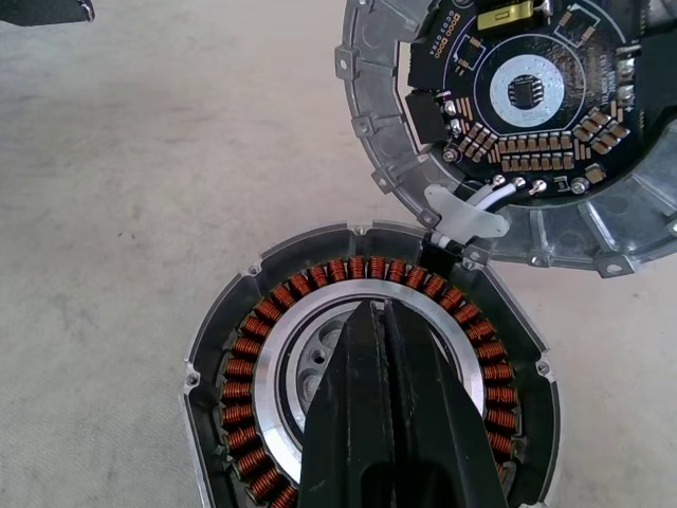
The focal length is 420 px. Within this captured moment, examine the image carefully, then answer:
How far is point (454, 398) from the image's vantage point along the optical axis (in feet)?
0.22

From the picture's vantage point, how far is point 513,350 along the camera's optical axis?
110 mm

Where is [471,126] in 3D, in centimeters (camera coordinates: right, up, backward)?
(3.4, 3.0, -10.4)

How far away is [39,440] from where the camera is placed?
11.9 cm

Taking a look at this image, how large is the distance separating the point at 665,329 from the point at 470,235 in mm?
83

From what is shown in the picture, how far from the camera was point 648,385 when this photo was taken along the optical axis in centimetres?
12.6

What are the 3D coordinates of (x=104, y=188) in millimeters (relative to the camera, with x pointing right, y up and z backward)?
(-97, 25, -174)

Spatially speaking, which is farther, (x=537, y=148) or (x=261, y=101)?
(x=261, y=101)

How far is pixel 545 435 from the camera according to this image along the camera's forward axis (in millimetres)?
97

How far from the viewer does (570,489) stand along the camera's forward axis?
111mm

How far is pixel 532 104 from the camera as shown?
0.302 feet

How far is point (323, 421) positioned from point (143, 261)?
0.12 metres

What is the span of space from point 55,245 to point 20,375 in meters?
0.05

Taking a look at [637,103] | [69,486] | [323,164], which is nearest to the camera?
[637,103]

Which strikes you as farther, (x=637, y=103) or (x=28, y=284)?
(x=28, y=284)

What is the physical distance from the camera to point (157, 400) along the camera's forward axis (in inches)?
4.93

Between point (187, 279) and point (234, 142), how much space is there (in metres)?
0.07

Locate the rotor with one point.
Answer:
(318, 369)
